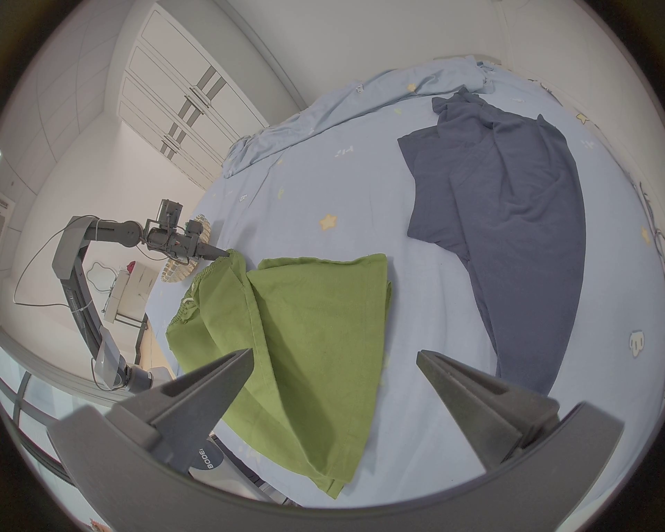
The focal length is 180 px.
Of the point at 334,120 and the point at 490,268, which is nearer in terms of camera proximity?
the point at 490,268

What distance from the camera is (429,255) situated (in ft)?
0.660

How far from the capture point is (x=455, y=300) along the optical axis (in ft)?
0.542

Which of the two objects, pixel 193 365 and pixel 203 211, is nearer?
pixel 193 365

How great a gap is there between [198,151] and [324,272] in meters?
2.125

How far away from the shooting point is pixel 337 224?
11.77 inches

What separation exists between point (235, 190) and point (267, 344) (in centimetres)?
72.3

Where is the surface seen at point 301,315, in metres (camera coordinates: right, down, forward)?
(-0.041, 0.067, 0.238)

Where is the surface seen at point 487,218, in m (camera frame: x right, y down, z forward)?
(0.186, -0.057, 0.169)

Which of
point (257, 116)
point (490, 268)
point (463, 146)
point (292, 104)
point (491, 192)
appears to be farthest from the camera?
point (292, 104)

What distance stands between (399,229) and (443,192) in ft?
0.290

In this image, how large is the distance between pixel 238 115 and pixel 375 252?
157.0 cm

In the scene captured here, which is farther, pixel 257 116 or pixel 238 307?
pixel 257 116

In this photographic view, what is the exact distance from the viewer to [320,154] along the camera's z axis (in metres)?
0.467

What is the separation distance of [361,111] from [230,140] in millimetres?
1365

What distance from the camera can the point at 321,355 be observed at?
20.1 centimetres

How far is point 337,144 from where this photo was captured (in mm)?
449

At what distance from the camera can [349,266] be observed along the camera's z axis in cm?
22.7

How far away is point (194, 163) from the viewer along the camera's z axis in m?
1.537

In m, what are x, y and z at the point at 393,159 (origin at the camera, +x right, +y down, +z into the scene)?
(0.122, -0.211, 0.314)

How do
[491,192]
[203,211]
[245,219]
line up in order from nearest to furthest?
1. [491,192]
2. [245,219]
3. [203,211]

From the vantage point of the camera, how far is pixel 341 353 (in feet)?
0.629

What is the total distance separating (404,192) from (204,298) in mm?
408
